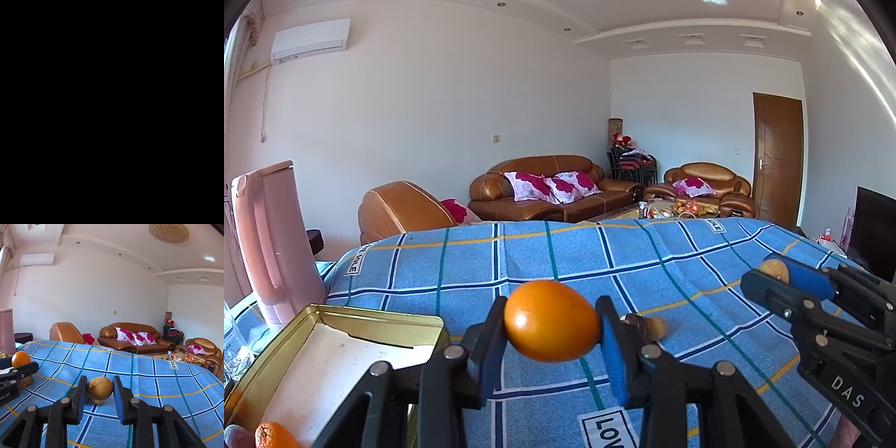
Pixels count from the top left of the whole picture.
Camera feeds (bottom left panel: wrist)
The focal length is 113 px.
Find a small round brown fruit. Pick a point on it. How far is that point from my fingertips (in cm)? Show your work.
Where the fingertips would meet: at (99, 380), depth ≈ 12.9 cm
Small round brown fruit: at (100, 388), depth ≈ 10.2 cm
Ahead = object depth - fingertip depth = 10.2 - 12.9 = -2.7 cm
Right of the fingertips ≈ 0.1 cm
Down from the fingertips ≈ 0.0 cm
Straight-line distance = sqrt(ahead^2 + right^2 + down^2) = sqrt((-2.7)^2 + 0.1^2 + 0.0^2) = 2.7 cm
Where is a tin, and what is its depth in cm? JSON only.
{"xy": [26, 381], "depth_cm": 25.1}
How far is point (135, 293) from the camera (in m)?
2.977
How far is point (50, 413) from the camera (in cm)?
6.1
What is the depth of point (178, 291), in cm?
307.7
